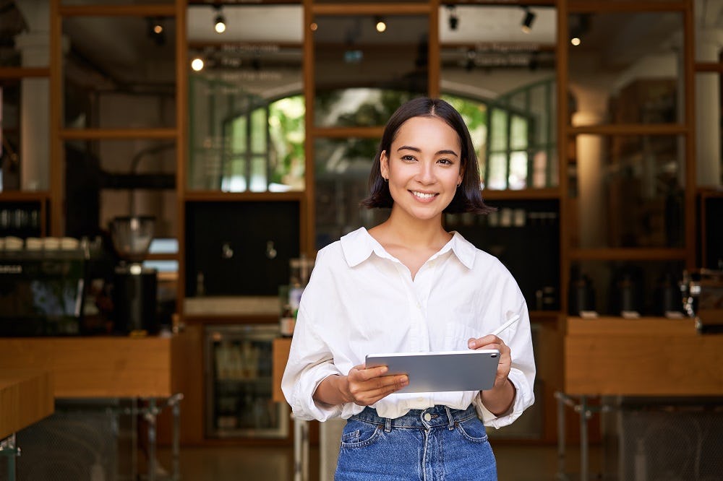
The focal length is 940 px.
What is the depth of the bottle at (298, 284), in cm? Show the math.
Edges: (299, 258), (295, 317)
Real size ≈ 27.4 cm
Apparent size = √((299 - 295)² + (317 - 258)²) = 59 px
Distance = focal length · real size / apparent size = 940 · 27.4 / 59 = 436.5 cm
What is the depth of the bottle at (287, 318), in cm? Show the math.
Edges: (289, 303), (283, 336)
Real size ≈ 15.8 cm
Apparent size = √((289 - 283)² + (336 - 303)²) = 34 px
Distance = focal length · real size / apparent size = 940 · 15.8 / 34 = 436.8 cm
